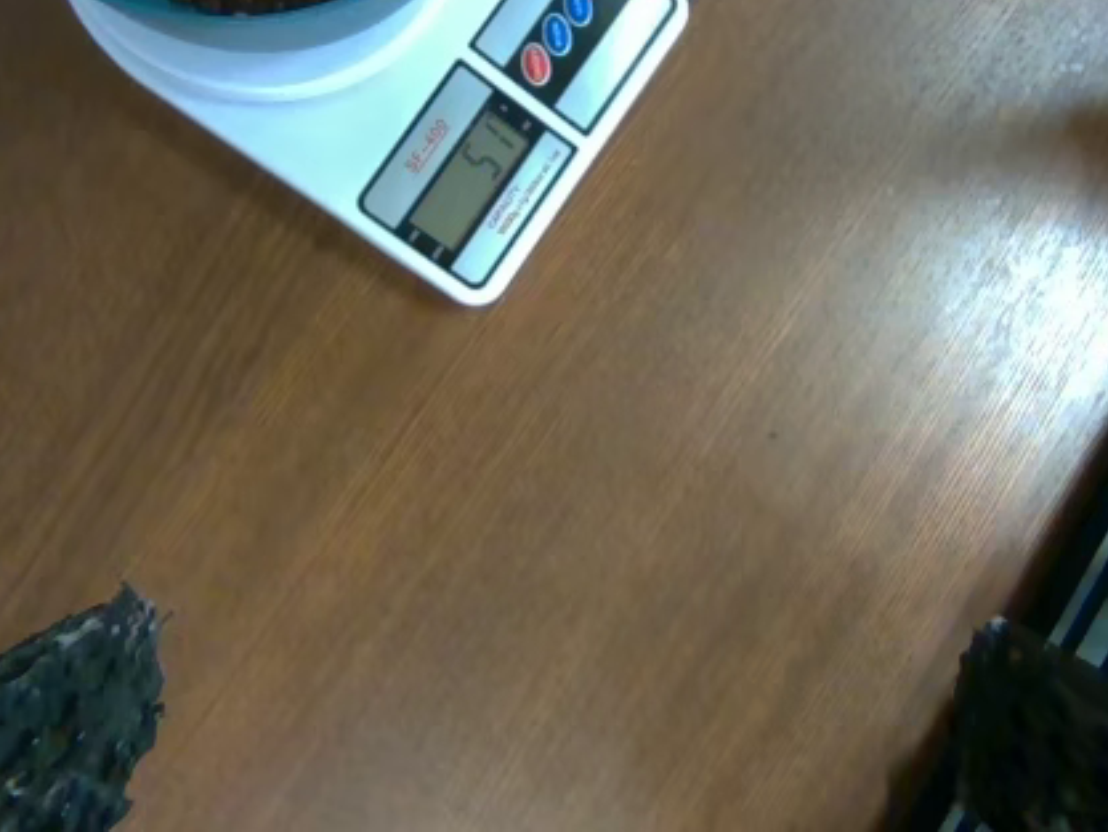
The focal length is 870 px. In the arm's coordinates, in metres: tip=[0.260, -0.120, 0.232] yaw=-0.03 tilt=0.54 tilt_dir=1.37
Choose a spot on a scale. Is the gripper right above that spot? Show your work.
Scale: pixel (431, 123)
Going straight down, the gripper lands at: (504, 486)
Error right in the picture ≈ -0.030 m
Error up in the picture ≈ 0.134 m
Picture right, in the arm's axes = (cos(yaw), sin(yaw)) = (cos(-0.03), sin(-0.03)) = (1.000, -0.030)
Picture up, in the arm's axes = (-sin(yaw), cos(yaw)) = (0.030, 1.000)
Move = error right × picture right + error up × picture up = -0.030 × (1.000, -0.030) + 0.134 × (0.030, 1.000) = (-0.026, 0.135) m
Goal = tip + move = (0.260, -0.120) + (-0.026, 0.135) = (0.234, 0.015) m
Distance to move = √((-0.026)² + 0.135²) = 0.137 m
Lined up (within 0.02 m)? 0.137 ≥ 0.02, so no
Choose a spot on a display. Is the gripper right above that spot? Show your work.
Display: pixel (492, 150)
Going straight down, the gripper lands at: (504, 486)
Error right in the picture ≈ -0.008 m
Error up in the picture ≈ 0.127 m
Picture right, in the arm's axes = (cos(yaw), sin(yaw)) = (cos(-0.03), sin(-0.03)) = (1.000, -0.030)
Picture up, in the arm's axes = (-sin(yaw), cos(yaw)) = (0.030, 1.000)
Move = error right × picture right + error up × picture up = -0.008 × (1.000, -0.030) + 0.127 × (0.030, 1.000) = (-0.004, 0.127) m
Goal = tip + move = (0.260, -0.120) + (-0.004, 0.127) = (0.256, 0.007) m
Distance to move = √((-0.004)² + 0.127²) = 0.127 m
Lined up (within 0.02 m)? 0.127 ≥ 0.02, so no
